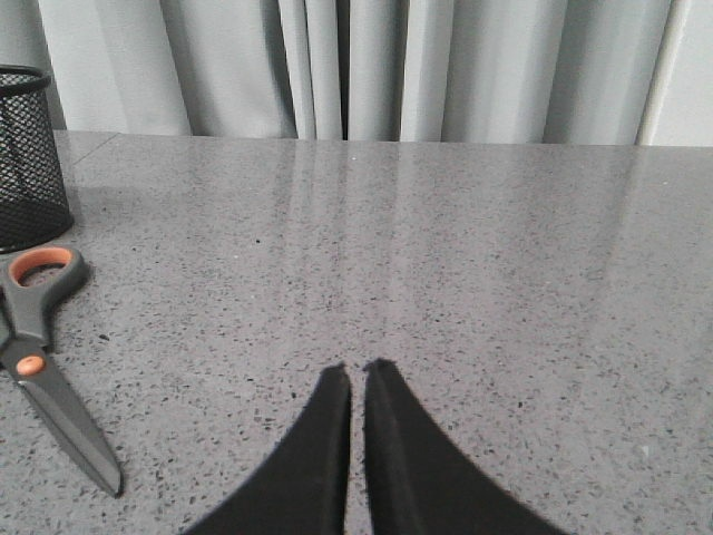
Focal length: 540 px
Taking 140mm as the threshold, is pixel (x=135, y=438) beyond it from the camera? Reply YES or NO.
YES

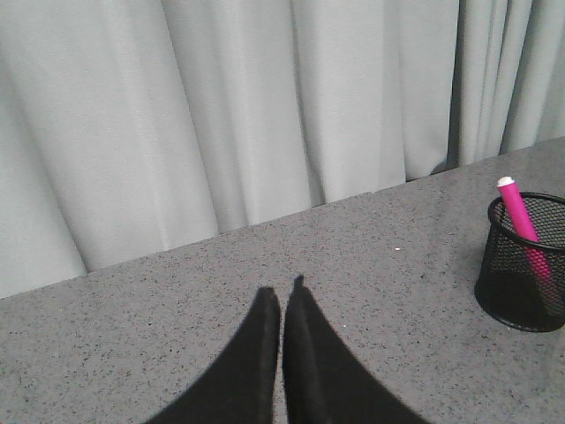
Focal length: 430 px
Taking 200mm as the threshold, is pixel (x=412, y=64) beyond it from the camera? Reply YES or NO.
YES

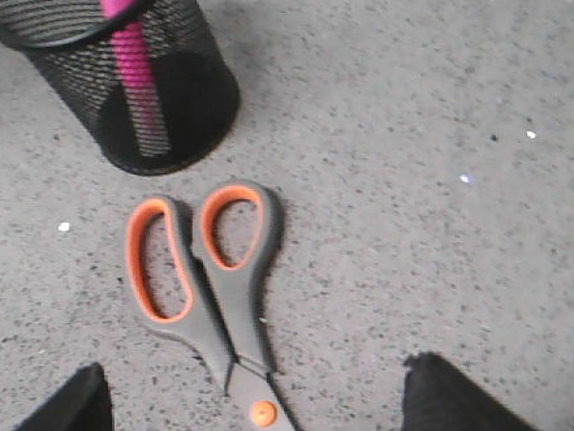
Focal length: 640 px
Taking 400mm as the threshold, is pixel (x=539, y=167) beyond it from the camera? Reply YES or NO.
NO

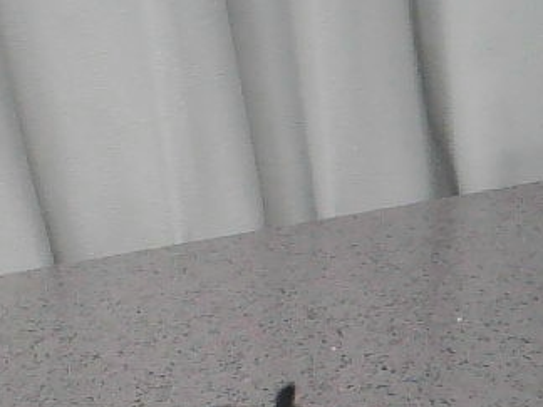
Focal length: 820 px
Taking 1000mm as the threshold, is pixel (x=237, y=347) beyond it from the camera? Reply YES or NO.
NO

